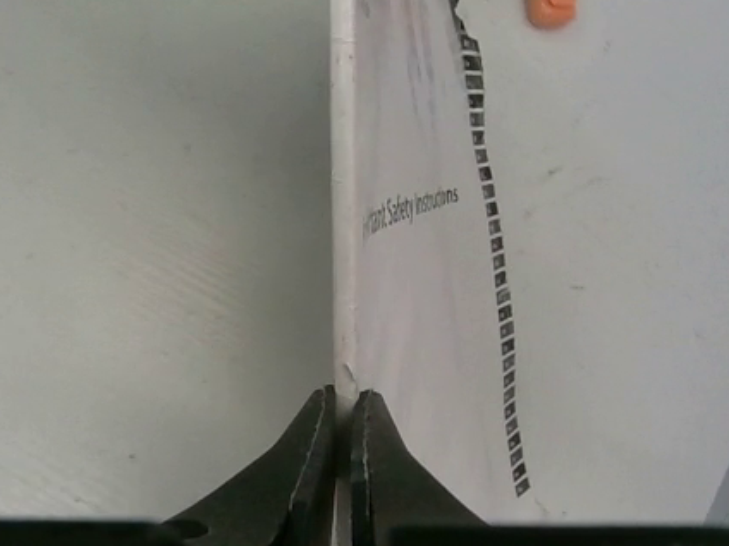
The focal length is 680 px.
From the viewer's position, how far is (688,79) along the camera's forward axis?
37.5 cm

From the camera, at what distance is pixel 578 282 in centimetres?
33.9

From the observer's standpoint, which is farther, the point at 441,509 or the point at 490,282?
the point at 490,282

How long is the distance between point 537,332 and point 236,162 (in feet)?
0.54

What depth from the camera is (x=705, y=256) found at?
0.36 m

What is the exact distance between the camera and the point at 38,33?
294 mm

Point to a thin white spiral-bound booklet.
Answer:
(411, 251)

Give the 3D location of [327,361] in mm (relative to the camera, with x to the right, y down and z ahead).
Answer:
(-17, 40, 302)

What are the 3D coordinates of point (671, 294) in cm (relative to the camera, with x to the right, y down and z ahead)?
(16.2, 1.2, 35.1)

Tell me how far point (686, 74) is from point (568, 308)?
0.15 m

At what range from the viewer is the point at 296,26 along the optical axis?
1.060 ft

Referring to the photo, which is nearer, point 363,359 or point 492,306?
point 363,359

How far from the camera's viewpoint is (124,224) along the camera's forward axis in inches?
11.44

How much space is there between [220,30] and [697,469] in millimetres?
321

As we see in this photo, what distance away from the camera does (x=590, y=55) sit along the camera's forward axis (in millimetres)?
361

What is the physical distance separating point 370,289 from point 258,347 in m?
0.16

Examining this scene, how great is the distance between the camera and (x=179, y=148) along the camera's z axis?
30.1 centimetres
